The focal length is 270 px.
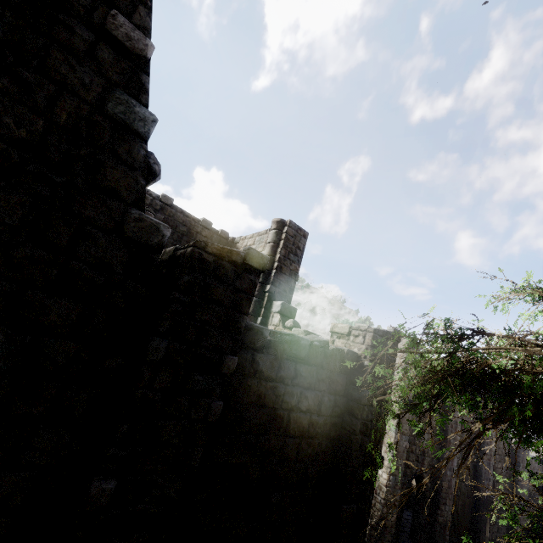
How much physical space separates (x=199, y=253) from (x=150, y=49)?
10.0ft

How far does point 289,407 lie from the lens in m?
5.47

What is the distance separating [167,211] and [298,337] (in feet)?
34.5

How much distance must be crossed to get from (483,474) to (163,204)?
2820 centimetres

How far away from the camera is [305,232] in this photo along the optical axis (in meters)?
12.2

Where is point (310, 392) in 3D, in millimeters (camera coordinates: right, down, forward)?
(850, 2604, 5848)

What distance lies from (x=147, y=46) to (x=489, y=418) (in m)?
5.82

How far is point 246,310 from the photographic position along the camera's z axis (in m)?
4.48

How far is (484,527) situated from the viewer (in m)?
16.6

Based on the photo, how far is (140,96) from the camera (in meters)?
3.91

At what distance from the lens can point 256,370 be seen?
5023 millimetres

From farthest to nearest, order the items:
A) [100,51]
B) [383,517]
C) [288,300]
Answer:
1. [383,517]
2. [288,300]
3. [100,51]

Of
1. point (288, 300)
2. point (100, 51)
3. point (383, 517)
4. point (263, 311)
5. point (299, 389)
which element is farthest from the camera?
point (383, 517)

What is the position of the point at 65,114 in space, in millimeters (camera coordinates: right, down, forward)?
(-2549, -1939, 3363)

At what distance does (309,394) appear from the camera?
5.82m

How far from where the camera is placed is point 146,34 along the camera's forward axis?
3986mm

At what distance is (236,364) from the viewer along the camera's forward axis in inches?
170

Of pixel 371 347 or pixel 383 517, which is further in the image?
pixel 383 517

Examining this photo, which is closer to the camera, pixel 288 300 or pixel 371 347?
pixel 371 347

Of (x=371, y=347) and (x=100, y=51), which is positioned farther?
(x=371, y=347)

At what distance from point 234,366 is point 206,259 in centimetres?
173

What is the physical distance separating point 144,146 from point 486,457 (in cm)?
2867

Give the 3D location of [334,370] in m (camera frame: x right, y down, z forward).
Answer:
(1.47, 2.30, 6.32)
